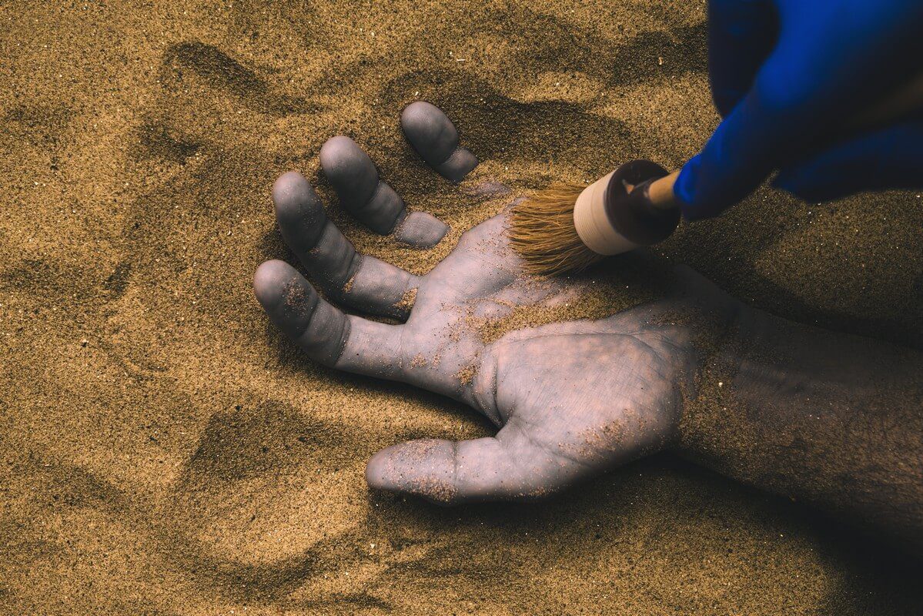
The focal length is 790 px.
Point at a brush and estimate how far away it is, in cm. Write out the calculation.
Pixel: (593, 219)
Edges: (513, 245), (671, 193)
Span in the image = √((671 - 513)² + (245 - 193)²) = 166 px
Actual span ≈ 7.5 cm
Depth = focal length · actual span / span in the image = 790 · 7.5 / 166 = 35.7 cm
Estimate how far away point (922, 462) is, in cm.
34.2
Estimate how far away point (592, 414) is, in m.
0.36
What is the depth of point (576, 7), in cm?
39.8
